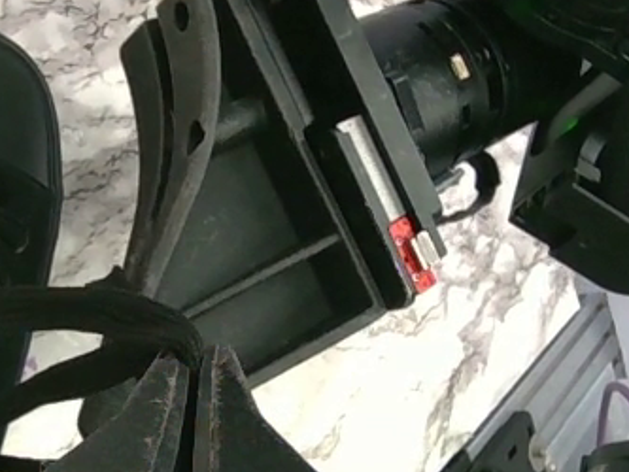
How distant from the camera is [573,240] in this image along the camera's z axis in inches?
10.93

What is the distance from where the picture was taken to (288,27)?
218mm

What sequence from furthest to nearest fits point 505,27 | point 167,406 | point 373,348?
1. point 373,348
2. point 505,27
3. point 167,406

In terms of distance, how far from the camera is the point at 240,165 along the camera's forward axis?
0.215 metres

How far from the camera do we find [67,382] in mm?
168

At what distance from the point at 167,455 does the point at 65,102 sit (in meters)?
0.280

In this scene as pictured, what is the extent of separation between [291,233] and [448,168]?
65mm

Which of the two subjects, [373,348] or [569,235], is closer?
[569,235]

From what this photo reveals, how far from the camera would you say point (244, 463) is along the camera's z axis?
0.089 meters

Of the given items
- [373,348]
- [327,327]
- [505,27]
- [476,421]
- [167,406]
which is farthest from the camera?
[476,421]

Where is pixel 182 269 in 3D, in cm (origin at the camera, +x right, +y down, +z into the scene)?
(-3.3, 0.8, 20.3)

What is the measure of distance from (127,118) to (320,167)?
0.603 feet

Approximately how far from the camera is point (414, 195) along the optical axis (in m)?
0.216

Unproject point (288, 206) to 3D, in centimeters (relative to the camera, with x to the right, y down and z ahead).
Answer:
(-0.8, -0.8, 21.8)

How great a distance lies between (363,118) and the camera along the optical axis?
0.702 feet

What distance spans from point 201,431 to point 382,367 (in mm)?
419

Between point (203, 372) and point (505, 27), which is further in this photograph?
point (505, 27)

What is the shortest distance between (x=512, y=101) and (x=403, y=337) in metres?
0.290

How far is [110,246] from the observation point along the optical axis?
0.354 m

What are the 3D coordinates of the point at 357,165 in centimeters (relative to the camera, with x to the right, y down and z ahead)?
(1.0, -1.8, 20.9)

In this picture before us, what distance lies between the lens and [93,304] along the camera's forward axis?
151 mm

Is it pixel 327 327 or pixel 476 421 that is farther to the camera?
pixel 476 421

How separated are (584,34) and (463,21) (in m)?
0.035
